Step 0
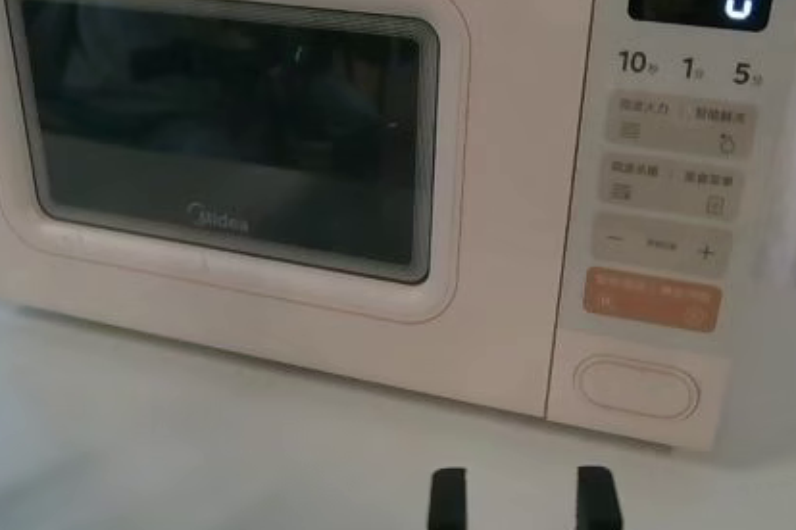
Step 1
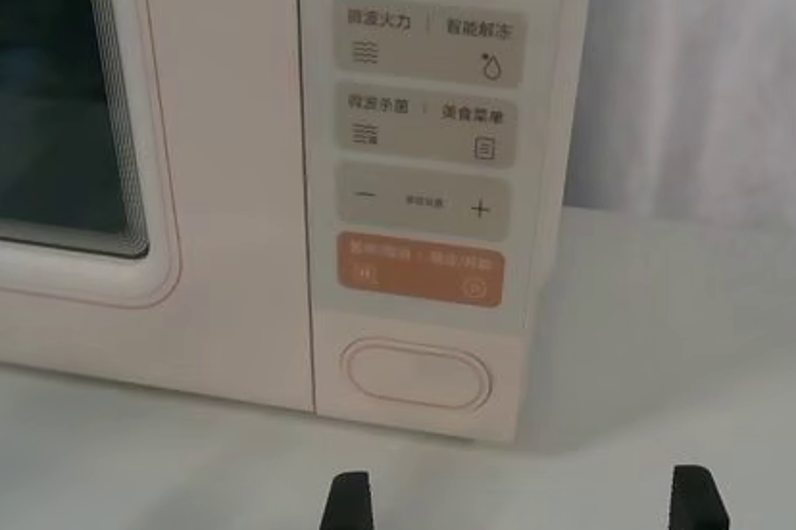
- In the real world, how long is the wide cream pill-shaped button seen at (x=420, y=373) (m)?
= 0.056
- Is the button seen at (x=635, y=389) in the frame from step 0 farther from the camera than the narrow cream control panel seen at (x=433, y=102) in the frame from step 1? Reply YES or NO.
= YES
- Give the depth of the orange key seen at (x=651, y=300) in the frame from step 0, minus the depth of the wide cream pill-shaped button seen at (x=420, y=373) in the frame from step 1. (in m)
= 0.049
